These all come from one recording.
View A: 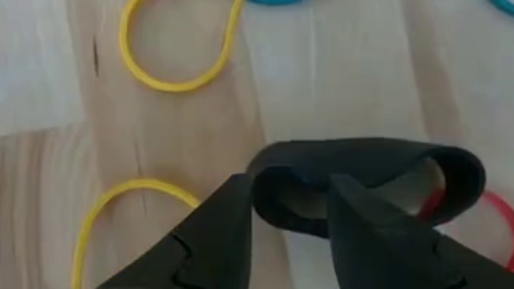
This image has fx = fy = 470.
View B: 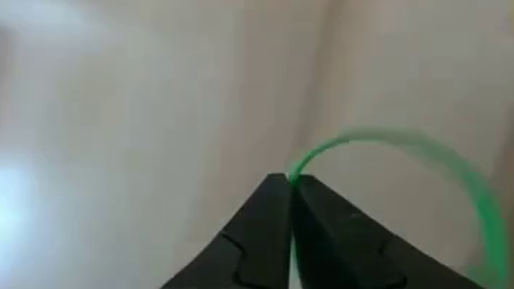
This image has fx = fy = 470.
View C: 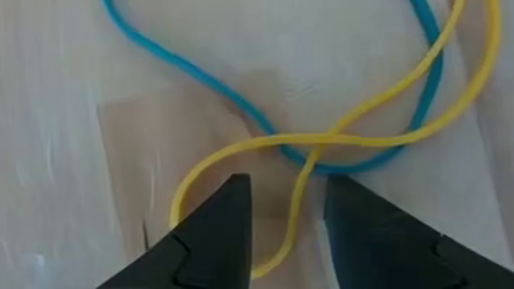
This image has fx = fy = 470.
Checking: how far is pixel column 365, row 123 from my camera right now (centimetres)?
The depth is 11.1 centimetres.

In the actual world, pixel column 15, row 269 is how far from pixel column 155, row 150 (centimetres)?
That's roughly 4.2 centimetres.

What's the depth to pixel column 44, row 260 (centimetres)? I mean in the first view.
It's roughly 11.8 centimetres from the lens.

